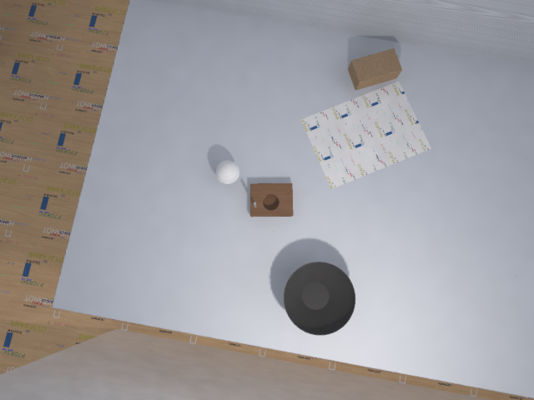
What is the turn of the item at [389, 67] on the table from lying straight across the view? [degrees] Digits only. 17
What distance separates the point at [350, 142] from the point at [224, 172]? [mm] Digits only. 355
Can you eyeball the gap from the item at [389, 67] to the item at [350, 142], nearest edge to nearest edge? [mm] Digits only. 9
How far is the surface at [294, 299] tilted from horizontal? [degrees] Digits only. 50
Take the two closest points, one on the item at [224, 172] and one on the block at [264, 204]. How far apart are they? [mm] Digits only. 35
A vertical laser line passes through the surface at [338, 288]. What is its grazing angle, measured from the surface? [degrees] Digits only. 38
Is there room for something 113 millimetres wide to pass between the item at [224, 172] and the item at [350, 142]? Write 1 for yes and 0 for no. 1
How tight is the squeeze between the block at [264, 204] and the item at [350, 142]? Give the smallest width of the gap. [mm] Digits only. 92
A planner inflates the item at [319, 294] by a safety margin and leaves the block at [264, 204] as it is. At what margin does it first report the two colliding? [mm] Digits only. 140
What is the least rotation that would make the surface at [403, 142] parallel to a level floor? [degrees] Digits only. 0
